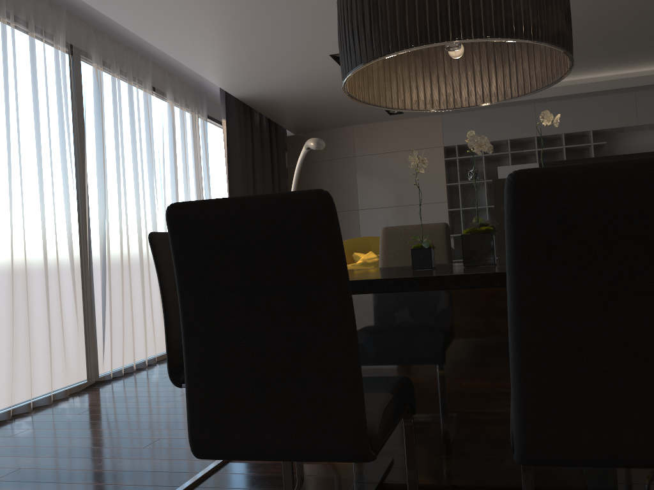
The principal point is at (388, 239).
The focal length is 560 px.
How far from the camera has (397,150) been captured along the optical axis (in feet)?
23.5

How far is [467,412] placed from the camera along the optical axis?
1.92 metres

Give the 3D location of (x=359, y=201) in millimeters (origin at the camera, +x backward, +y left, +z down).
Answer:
(-7282, 382, -495)

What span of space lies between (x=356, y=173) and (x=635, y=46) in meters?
3.51

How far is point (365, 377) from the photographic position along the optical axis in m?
1.55

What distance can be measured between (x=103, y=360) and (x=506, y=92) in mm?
3515

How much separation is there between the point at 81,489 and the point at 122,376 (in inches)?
94.4

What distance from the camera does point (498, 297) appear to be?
190 centimetres

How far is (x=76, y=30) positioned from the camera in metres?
4.11

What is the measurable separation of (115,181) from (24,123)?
35.7 inches

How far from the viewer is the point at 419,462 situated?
77.1 inches

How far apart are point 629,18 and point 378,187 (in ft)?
11.4

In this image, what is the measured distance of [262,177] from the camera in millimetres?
6593

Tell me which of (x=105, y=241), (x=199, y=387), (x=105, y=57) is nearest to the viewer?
(x=199, y=387)

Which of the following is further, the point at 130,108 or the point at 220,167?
the point at 220,167

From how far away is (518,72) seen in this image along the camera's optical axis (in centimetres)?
194

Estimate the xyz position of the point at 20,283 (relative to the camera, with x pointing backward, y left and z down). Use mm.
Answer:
(-3422, 2246, 269)

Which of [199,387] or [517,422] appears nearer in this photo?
[517,422]

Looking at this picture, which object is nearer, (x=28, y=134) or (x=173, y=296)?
(x=173, y=296)

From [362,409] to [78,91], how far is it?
12.9 ft

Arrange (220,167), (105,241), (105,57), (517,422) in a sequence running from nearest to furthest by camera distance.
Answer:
1. (517,422)
2. (105,241)
3. (105,57)
4. (220,167)

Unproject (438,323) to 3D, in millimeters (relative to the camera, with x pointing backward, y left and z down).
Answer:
(-1949, -172, 293)

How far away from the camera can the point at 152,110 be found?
5062 mm
